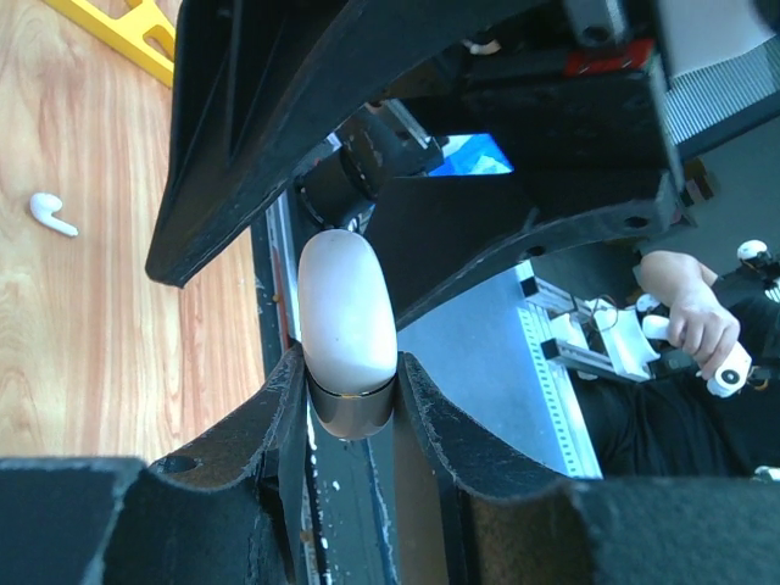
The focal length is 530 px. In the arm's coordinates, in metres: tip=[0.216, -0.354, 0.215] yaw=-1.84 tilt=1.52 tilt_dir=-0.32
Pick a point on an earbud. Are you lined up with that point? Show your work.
Earbud: at (45, 204)
Where the gripper would land, going straight down: (83, 497)
Error right in the picture ≈ -0.074 m
Error up in the picture ≈ 0.155 m
Picture right, in the arm's axes = (cos(yaw), sin(yaw)) = (cos(-1.84), sin(-1.84)) = (-0.266, -0.964)
Picture up, in the arm's axes = (-sin(yaw), cos(yaw)) = (0.964, -0.266)
Move = error right * picture right + error up * picture up = -0.074 * (-0.266, -0.964) + 0.155 * (0.964, -0.266) = (0.169, 0.030) m
New position = tip + move = (0.216, -0.354) + (0.169, 0.030) = (0.385, -0.324) m
Distance to move = sqrt(0.169^2 + 0.030^2) = 0.172 m
Lined up (within 0.02 m)? 0.172 >= 0.02, so no
